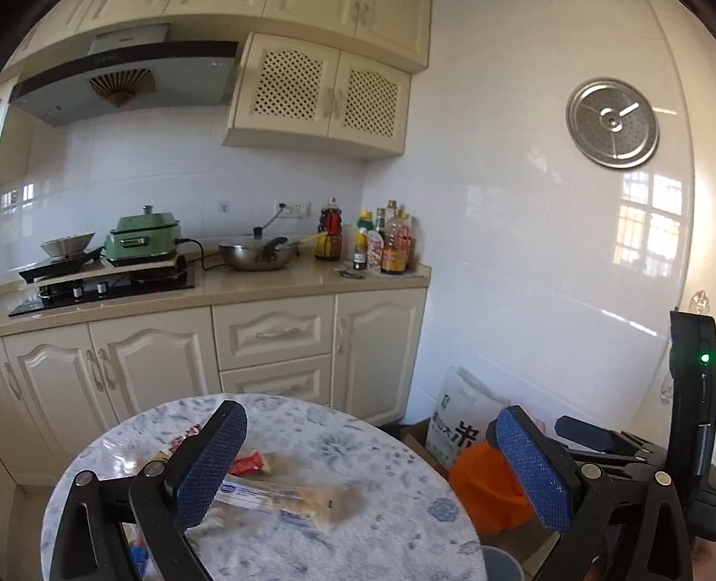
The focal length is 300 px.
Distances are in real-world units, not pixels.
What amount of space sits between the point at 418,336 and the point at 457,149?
2.623ft

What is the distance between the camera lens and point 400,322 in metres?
1.20

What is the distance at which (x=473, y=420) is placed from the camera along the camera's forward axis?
35.57 inches

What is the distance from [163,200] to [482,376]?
1481 mm

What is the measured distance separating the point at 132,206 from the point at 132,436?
1.10 metres

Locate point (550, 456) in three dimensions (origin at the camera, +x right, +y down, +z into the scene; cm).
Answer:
(5.7, 4.8, 6.6)

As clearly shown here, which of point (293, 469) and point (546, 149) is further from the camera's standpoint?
point (546, 149)

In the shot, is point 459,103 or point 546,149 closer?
point 546,149

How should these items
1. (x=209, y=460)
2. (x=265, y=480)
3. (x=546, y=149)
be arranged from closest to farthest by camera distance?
1. (x=209, y=460)
2. (x=265, y=480)
3. (x=546, y=149)

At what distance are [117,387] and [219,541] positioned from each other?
0.75 meters

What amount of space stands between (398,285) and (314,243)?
21.26 inches

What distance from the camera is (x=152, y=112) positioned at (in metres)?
0.92

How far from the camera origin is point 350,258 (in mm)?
1398

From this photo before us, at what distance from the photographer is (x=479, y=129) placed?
926 millimetres

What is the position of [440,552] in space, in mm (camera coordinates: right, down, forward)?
(82, 263, 212)

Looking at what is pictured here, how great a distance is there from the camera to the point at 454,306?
1.11m

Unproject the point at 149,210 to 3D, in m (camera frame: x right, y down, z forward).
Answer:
(-0.722, -0.295, 0.844)

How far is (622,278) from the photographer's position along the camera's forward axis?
0.57 m

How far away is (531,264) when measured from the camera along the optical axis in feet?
2.72

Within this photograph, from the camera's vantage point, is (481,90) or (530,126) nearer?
(530,126)

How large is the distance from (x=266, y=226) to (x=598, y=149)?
133.9cm

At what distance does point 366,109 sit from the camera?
1144 millimetres

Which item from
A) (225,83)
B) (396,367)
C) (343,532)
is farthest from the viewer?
(396,367)
